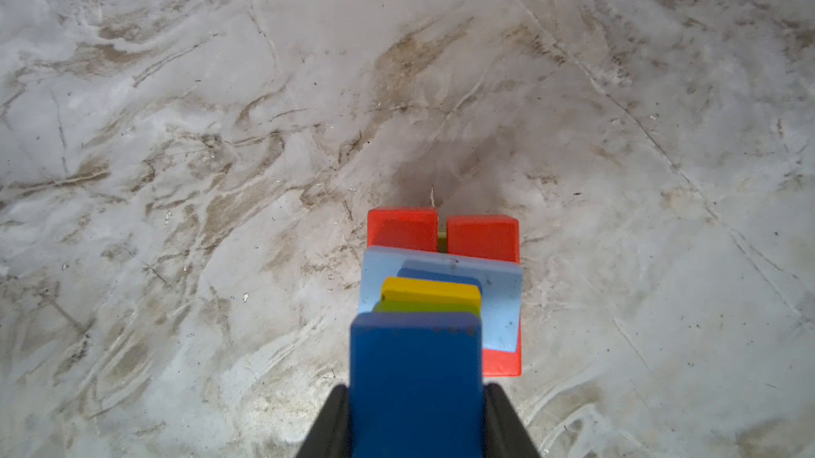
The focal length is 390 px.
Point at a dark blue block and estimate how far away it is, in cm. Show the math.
Position in the image: (415, 392)
Edge pixels: (349, 395), (483, 395)
Size in the image = 483 - 349 = 134 px
Physical size ~ 3.0 cm
Distance from the camera = focal length * physical size / size in the image = 390 * 3.0 / 134 = 8.7 cm
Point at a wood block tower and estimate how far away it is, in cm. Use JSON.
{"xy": [441, 296], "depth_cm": 12.2}
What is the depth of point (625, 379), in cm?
20.2
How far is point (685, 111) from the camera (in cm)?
20.1
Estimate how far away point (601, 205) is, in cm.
20.3
